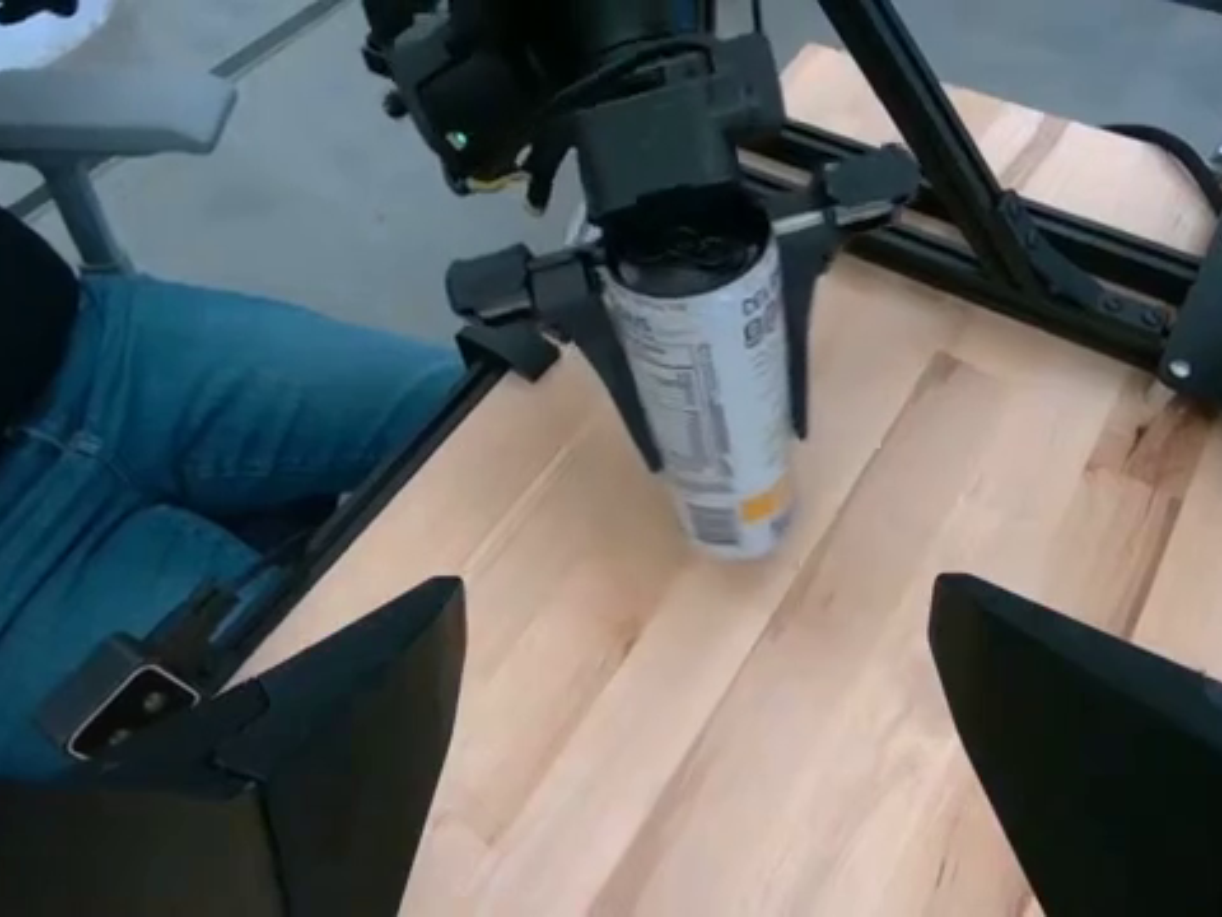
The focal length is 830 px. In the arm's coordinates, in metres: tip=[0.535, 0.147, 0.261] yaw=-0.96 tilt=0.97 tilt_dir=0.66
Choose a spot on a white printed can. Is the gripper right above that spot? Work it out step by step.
White printed can: at (706, 340)
Where the gripper would land: (703, 896)
Offset right in the picture: about 0.006 m
Offset up in the picture: about 0.135 m
Picture right, in the arm's axes = (cos(yaw), sin(yaw)) = (cos(-0.96), sin(-0.96)) = (0.574, -0.819)
Picture up, in the arm's axes = (-sin(yaw), cos(yaw)) = (0.819, 0.574)
Move = offset right * picture right + offset up * picture up = 0.006 * (0.574, -0.819) + 0.135 * (0.819, 0.574) = (0.114, 0.073) m
Target = tip + move = (0.535, 0.147) + (0.114, 0.073) = (0.649, 0.220) m
Distance to move = sqrt(0.114^2 + 0.073^2) = 0.135 m
Lined up (within 0.02 m)? 0.135 >= 0.02, so no
